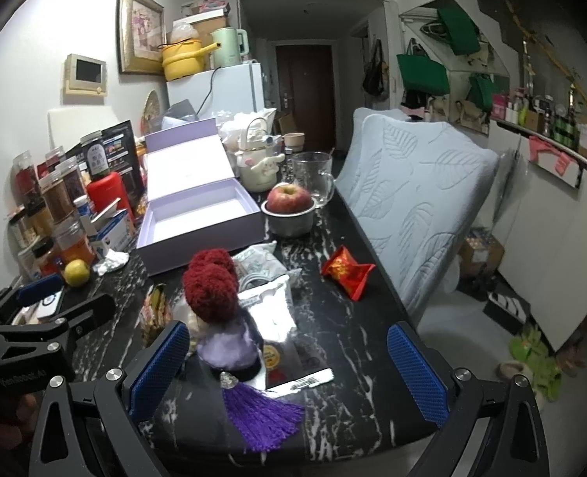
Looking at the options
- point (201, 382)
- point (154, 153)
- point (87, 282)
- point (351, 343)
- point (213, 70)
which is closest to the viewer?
point (201, 382)

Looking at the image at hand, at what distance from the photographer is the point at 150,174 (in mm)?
550

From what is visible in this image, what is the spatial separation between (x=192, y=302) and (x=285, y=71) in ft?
13.461

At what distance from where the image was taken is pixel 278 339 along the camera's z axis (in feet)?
0.705

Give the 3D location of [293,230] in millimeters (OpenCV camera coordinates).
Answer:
(1, -14, 407)

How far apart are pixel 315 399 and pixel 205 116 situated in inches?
51.42

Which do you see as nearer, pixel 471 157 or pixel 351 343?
pixel 351 343

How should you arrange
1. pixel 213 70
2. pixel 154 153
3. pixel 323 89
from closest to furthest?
pixel 154 153 < pixel 213 70 < pixel 323 89

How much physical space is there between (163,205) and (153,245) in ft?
0.713

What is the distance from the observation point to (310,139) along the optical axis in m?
3.860

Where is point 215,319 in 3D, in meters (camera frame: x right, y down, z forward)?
(-0.079, 0.082, 0.225)

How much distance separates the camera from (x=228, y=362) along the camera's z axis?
20.6 cm

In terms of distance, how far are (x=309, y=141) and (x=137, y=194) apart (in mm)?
3702

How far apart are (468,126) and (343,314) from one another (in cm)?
247.5

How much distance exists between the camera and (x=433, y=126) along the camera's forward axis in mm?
459

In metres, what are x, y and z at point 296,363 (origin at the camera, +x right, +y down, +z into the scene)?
(0.003, 0.119, 0.208)

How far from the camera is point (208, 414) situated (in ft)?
0.585

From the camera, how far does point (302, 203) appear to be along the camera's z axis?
39.4 centimetres

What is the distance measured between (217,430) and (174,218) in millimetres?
481

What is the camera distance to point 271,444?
0.151 meters

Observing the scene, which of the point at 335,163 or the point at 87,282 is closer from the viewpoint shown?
the point at 87,282

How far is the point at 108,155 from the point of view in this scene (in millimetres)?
487

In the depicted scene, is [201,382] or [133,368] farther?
[201,382]
